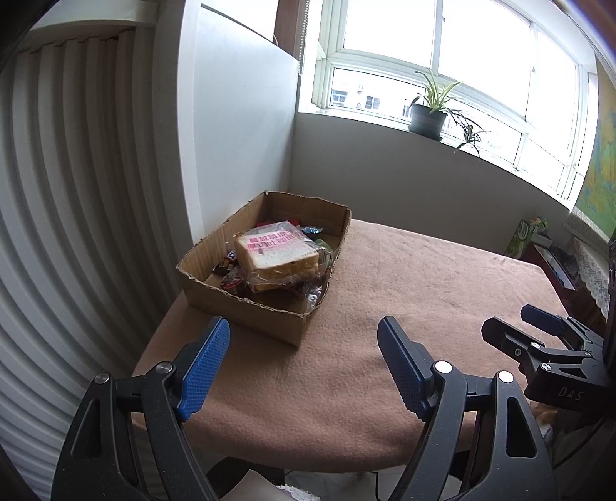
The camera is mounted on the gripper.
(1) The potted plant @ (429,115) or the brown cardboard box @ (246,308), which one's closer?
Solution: The brown cardboard box
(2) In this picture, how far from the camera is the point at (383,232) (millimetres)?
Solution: 477 mm
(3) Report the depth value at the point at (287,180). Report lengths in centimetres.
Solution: 88.8 cm
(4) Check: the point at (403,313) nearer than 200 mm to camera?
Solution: No
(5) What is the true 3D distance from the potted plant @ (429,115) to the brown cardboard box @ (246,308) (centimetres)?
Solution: 89.0 cm
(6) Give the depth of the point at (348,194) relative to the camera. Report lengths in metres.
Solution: 0.918 m
